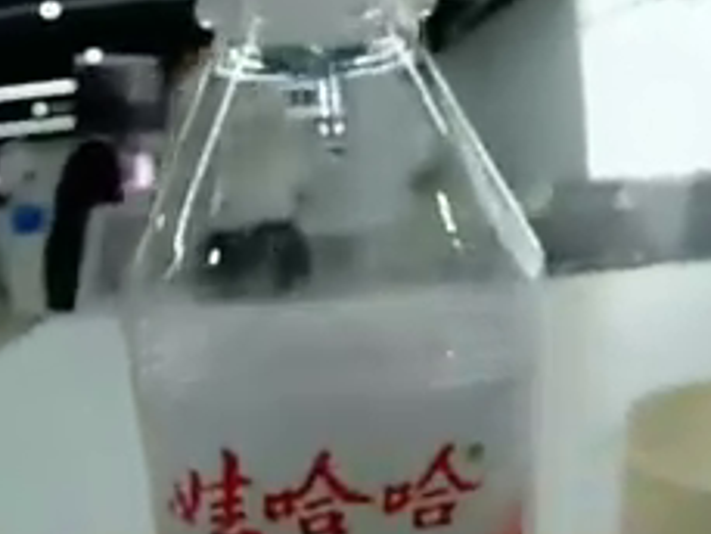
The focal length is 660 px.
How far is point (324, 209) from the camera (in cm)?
7.6
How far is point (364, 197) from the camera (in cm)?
7.7
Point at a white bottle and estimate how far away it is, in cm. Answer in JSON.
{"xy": [333, 274], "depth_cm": 7.3}
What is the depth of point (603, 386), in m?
0.402
